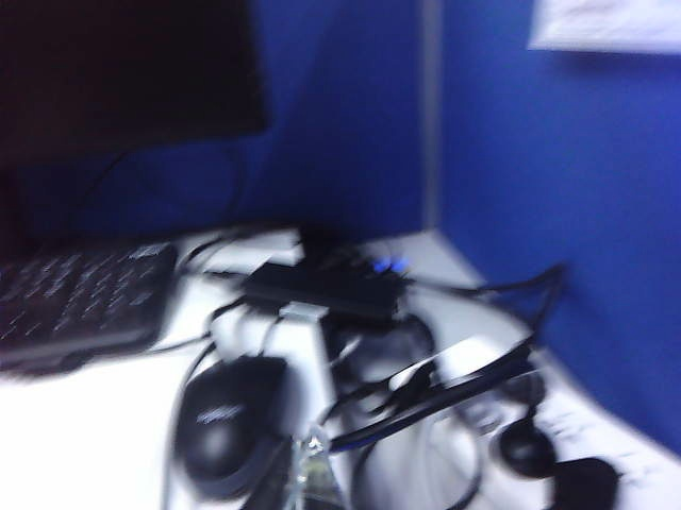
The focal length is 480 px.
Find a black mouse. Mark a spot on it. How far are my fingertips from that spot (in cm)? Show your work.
Where the fingertips would meet: at (301, 441), depth: about 9.6 cm
Black mouse: at (228, 435), depth: about 25.2 cm
Forward = object depth - fingertip depth = 25.2 - 9.6 = 15.6 cm
Right of the fingertips: about -5.2 cm
Down from the fingertips: about 5.7 cm
Straight-line distance = sqrt(forward^2 + right^2 + down^2) = sqrt(15.6^2 + (-5.2)^2 + 5.7^2) = 17.4 cm
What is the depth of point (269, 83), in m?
0.59
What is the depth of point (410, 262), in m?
0.62
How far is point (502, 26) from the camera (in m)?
0.42
